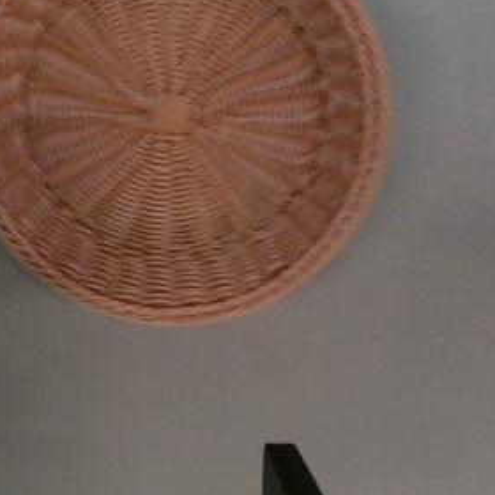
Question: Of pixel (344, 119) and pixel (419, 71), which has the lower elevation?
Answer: Pixel (419, 71).

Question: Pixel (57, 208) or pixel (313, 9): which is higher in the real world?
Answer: Pixel (313, 9).

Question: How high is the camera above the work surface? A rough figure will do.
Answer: 20 inches.

